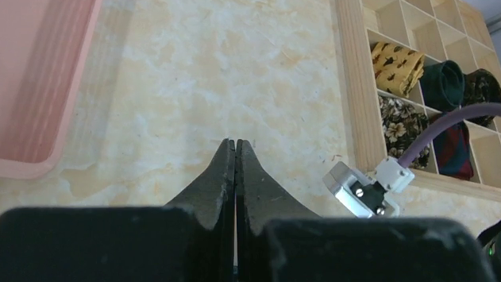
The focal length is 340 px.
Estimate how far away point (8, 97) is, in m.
0.29
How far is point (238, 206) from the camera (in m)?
0.09
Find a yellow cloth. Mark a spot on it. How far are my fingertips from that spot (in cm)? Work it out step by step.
Where the fingertips would meet: at (235, 148), depth: about 14.9 cm
Yellow cloth: at (397, 60), depth: about 51.8 cm
Forward = object depth - fingertip depth = 51.8 - 14.9 = 36.9 cm
Right of the fingertips: about 24.5 cm
Down from the fingertips: about -8.5 cm
Straight-line distance = sqrt(forward^2 + right^2 + down^2) = sqrt(36.9^2 + 24.5^2 + (-8.5)^2) = 45.1 cm
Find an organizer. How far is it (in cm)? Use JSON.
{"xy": [397, 10], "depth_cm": 62.3}
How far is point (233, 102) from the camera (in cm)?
41.4
